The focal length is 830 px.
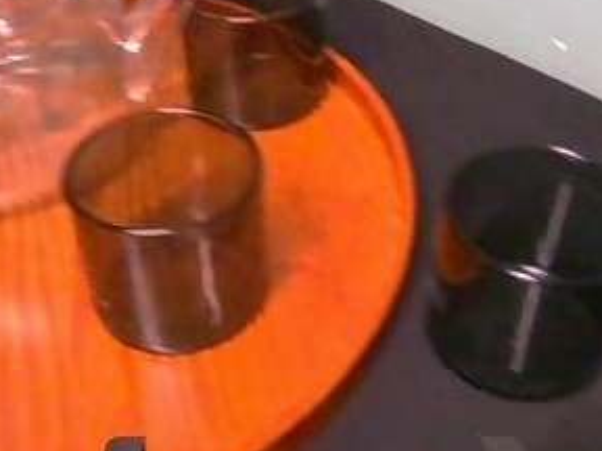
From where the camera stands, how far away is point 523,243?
305 millimetres

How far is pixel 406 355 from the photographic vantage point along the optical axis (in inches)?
11.47

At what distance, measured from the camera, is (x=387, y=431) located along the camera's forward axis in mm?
268

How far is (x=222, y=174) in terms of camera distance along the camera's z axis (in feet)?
0.98

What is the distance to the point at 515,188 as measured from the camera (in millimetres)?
290

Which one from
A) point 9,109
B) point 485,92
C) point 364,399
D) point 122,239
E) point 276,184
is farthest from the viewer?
point 485,92

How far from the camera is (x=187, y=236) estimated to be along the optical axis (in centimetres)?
25.0

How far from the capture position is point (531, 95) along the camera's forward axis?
1.367 feet

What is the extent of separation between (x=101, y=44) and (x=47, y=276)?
0.10 meters

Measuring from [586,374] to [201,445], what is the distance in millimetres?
128

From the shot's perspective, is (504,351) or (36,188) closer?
(504,351)

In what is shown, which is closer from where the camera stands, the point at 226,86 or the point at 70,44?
the point at 70,44

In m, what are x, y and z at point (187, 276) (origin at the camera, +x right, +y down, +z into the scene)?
(-0.036, 0.016, 0.262)

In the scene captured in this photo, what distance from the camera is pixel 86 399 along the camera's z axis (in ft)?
0.89

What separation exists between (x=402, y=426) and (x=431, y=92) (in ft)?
0.67

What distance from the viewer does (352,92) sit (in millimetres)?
394

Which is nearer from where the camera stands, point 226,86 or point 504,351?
point 504,351

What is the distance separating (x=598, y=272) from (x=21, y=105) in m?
0.22

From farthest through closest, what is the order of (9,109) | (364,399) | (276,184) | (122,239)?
(276,184), (9,109), (364,399), (122,239)

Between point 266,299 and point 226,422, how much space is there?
0.06 meters

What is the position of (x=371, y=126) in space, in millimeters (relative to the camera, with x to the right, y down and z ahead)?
(32, -46, 380)

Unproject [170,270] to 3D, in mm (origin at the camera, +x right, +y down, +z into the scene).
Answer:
(-41, 14, 258)

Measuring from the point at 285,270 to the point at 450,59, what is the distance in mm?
188
